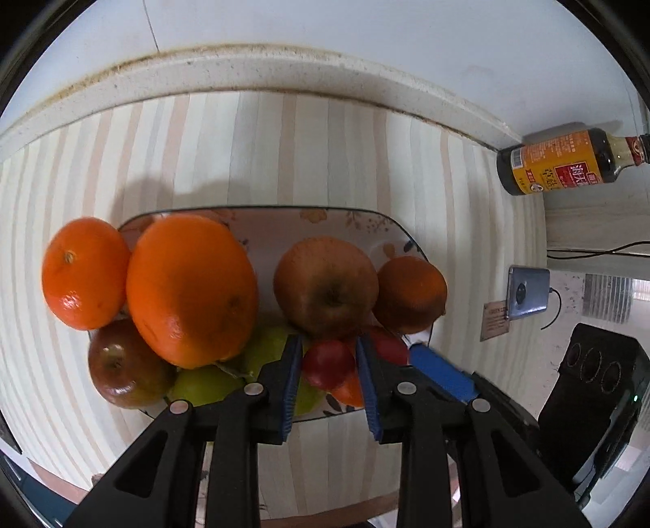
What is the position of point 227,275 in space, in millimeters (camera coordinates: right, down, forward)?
(-46, 0, 108)

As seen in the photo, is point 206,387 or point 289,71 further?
point 289,71

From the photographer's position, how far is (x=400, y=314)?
15.2cm

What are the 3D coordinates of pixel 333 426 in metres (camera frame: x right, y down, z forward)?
(0.006, 0.145, 0.208)

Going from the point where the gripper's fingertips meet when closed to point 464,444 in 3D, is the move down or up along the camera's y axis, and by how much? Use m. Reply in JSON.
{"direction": "down", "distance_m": 0.017}

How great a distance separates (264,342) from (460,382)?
12.4 cm

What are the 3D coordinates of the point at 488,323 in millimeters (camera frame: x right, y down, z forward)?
(204, 60, 263)

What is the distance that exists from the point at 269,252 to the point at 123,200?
5.16 inches

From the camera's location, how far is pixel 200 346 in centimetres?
10.1

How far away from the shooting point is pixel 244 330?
119mm

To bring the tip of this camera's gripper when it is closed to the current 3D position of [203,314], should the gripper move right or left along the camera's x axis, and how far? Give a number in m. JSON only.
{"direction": "left", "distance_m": 0.054}

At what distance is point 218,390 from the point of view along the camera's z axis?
0.121 meters

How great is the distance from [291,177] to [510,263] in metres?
0.297

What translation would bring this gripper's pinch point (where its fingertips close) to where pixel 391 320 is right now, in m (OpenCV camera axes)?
(0.042, -0.006, 0.026)

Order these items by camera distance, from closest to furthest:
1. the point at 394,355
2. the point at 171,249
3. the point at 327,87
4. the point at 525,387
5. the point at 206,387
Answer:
the point at 171,249
the point at 206,387
the point at 394,355
the point at 327,87
the point at 525,387

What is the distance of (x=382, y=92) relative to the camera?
0.580ft

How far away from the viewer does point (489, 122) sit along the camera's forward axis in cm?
19.5

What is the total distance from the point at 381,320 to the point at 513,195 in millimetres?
290

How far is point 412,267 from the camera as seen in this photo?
15.6 centimetres

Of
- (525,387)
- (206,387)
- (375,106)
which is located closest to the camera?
(206,387)

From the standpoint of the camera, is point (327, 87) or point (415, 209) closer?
point (327, 87)

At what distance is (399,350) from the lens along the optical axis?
14.6 centimetres

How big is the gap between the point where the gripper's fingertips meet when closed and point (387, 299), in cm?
4.9

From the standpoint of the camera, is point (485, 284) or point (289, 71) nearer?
point (289, 71)

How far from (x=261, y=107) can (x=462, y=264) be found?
247mm

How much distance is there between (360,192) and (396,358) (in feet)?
0.437

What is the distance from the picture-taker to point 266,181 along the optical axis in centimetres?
17.5
